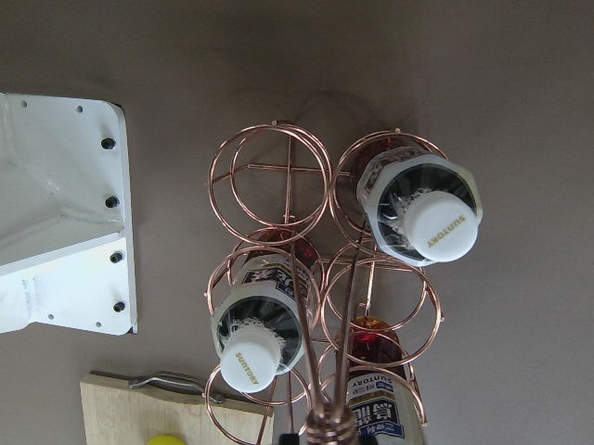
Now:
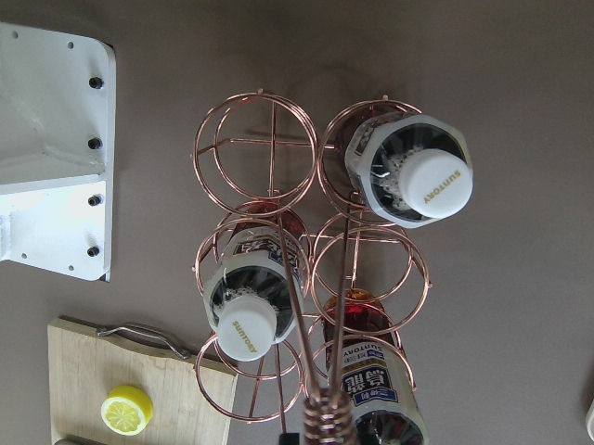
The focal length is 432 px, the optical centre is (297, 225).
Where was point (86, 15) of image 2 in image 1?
[92, 78]
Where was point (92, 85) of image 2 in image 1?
[104, 146]
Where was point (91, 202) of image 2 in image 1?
[113, 259]
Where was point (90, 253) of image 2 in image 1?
[116, 309]
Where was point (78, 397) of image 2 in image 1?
out of view
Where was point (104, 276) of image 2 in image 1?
[132, 329]
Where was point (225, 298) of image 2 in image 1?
moved
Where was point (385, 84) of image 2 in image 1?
[395, 111]
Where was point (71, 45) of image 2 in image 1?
[80, 109]
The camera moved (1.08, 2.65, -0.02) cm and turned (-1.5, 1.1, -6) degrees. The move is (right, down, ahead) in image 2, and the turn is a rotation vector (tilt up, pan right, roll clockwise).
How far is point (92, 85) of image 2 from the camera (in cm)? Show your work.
Same point in image 1: (104, 146)
Lens distortion: small
Corrected for the turn = (104, 146) rotated by (1.5, -1.1, 6) degrees = (103, 113)
Shift in y = 113 − 85 = 28 px
Pixels from centre = 113 − 225 = -112 px
Depth = (focal length × move down − pixels from centre × move ahead) ÷ shift = (432 × 2.65 − (-112) × (-0.02)) ÷ 28 = (1144.8 − 2.24) ÷ 28 = 1142.56 ÷ 28 = 40.8 cm
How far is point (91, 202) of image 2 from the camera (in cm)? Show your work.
Same point in image 1: (113, 259)
Lens distortion: small
Corrected for the turn = (113, 259) rotated by (1.5, -1.1, 6) degrees = (101, 228)
Shift in y = 228 − 202 = 26 px
Pixels from centre = 228 − 225 = 3 px
Depth = (focal length × move down − pixels from centre × move ahead) ÷ shift = (432 × 2.65 − 3 × (-0.02)) ÷ 26 = (1144.8 − (-0.06)) ÷ 26 = 1144.86 ÷ 26 = 44.0 cm
